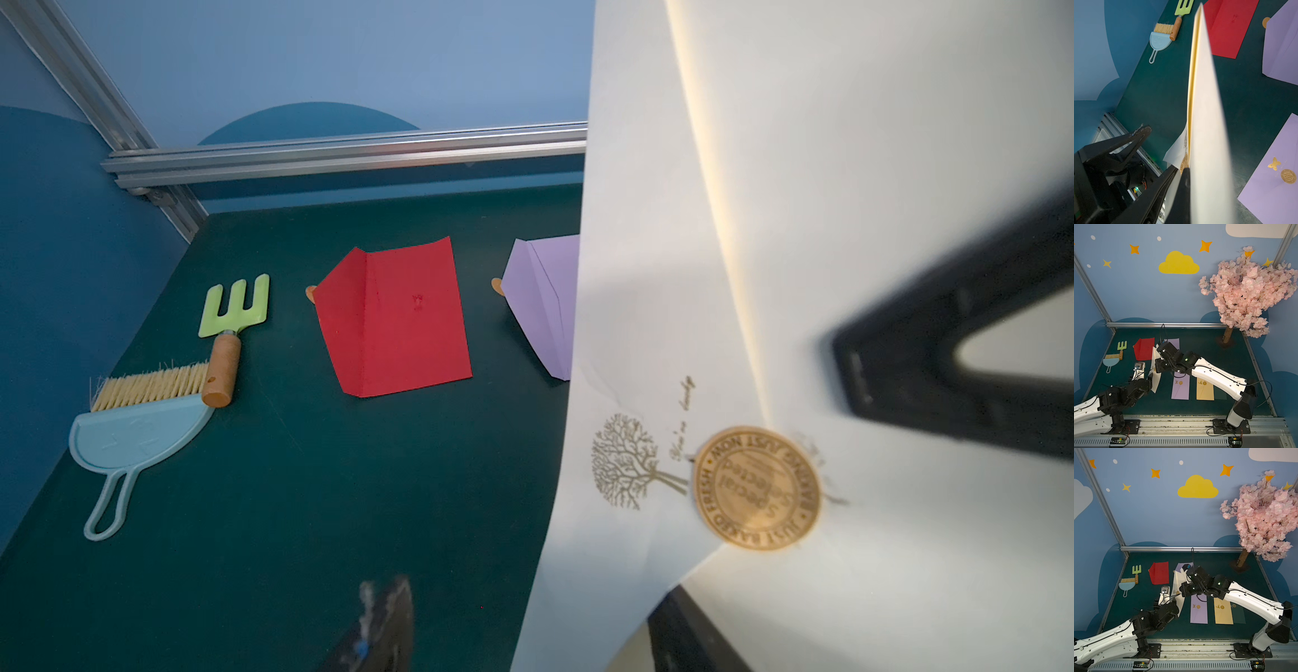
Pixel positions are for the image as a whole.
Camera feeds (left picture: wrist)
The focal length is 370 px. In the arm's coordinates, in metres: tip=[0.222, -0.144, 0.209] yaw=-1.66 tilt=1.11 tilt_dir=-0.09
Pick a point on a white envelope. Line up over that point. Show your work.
White envelope: at (815, 174)
Going straight down, the gripper lands at: (529, 583)
Offset right in the picture ~ 0.053 m
Offset up in the picture ~ 0.051 m
Picture right, in the arm's axes = (cos(yaw), sin(yaw)) = (cos(-1.66), sin(-1.66)) = (-0.089, -0.996)
Picture up, in the arm's axes = (-sin(yaw), cos(yaw)) = (0.996, -0.089)
Move = offset right * picture right + offset up * picture up = 0.053 * (-0.089, -0.996) + 0.051 * (0.996, -0.089) = (0.046, -0.057) m
New position = tip + move = (0.222, -0.144) + (0.046, -0.057) = (0.268, -0.201) m
Distance to move = sqrt(0.046**2 + (-0.057)**2) = 0.073 m
Already lined up (within 0.02 m)? 0.073 >= 0.02, so no
